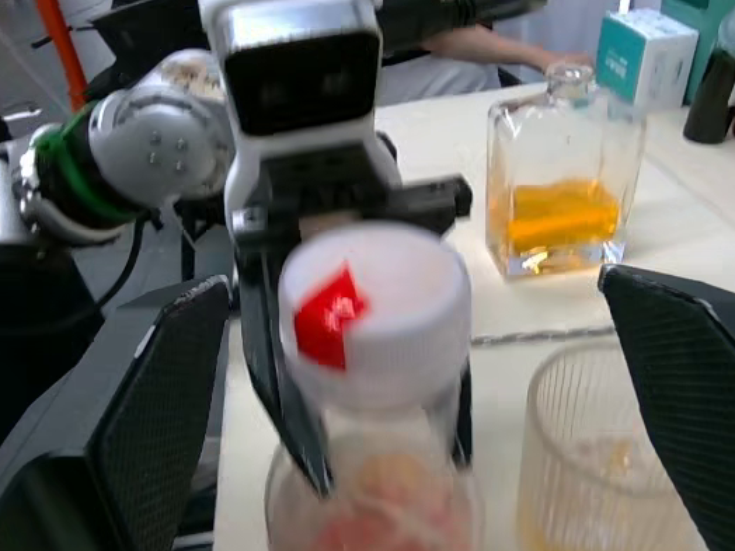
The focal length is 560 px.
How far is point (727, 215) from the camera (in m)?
0.437
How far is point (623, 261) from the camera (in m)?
0.409
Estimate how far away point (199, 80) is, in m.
0.246
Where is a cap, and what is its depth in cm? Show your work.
Pixel: (373, 293)
Opposite edges: (279, 316), (470, 316)
Size in pixels = 470 − 279 = 191 px
Physical size ≈ 3.3 cm
Depth = focal length × physical size / size in pixels = 560 × 3.3 / 191 = 9.7 cm
